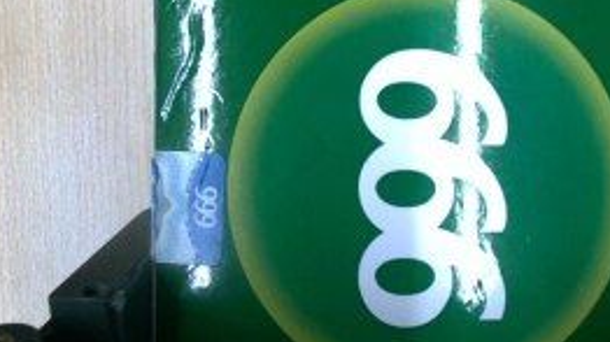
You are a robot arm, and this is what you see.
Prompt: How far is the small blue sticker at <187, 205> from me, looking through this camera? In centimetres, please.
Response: Maybe 7.4 cm.

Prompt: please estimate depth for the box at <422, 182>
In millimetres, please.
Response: 73 mm, roughly.

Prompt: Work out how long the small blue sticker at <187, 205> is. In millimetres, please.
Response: About 16 mm, I think.

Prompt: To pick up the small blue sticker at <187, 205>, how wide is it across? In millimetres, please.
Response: The small blue sticker at <187, 205>: about 10 mm.

